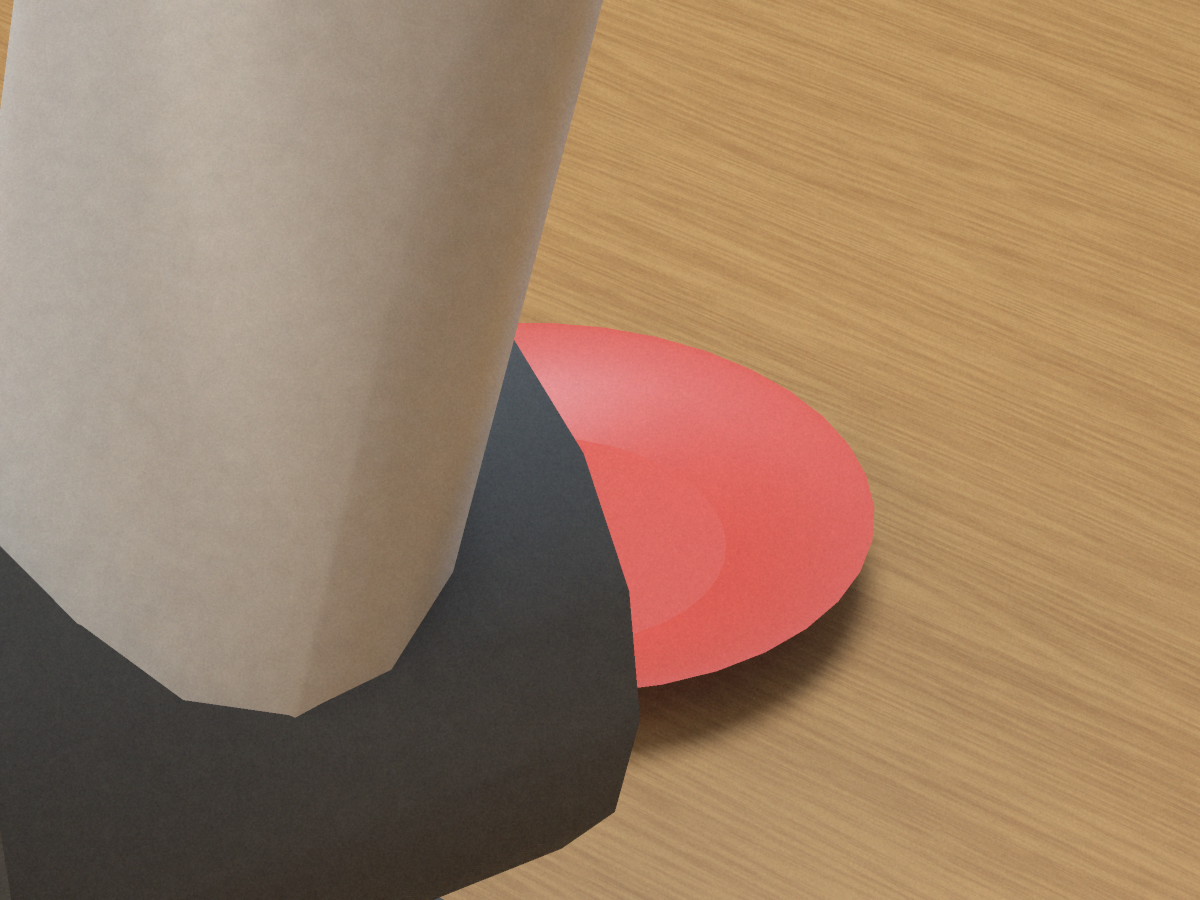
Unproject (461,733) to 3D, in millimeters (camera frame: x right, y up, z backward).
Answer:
(-21, -44, -627)

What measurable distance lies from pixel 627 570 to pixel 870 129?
220 millimetres

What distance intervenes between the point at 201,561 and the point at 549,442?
0.257 feet

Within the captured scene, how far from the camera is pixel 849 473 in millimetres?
900

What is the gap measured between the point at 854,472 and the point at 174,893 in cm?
32.4

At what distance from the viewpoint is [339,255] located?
0.54m

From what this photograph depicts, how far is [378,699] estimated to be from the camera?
0.62 metres

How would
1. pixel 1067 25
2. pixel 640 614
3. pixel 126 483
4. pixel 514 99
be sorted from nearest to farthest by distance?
pixel 514 99, pixel 126 483, pixel 640 614, pixel 1067 25

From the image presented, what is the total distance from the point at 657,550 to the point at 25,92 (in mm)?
364

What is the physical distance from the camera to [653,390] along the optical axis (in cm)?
93.1

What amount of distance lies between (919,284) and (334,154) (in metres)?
0.49

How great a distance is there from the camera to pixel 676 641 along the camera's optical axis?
2.791 feet

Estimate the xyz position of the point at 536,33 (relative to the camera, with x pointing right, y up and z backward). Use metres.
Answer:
(-0.008, 0.053, -0.522)

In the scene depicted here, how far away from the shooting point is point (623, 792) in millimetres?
826

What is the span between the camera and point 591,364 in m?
0.94

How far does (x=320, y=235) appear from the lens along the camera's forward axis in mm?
532

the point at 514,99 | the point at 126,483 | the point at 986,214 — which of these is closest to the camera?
the point at 514,99

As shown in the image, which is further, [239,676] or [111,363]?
[239,676]

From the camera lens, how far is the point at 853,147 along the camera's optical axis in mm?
1054

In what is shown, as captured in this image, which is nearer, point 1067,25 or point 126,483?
point 126,483

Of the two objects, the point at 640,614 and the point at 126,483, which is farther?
the point at 640,614

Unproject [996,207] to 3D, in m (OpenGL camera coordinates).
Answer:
(0.101, 0.061, -1.031)

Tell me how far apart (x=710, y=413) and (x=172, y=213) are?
40.1 cm
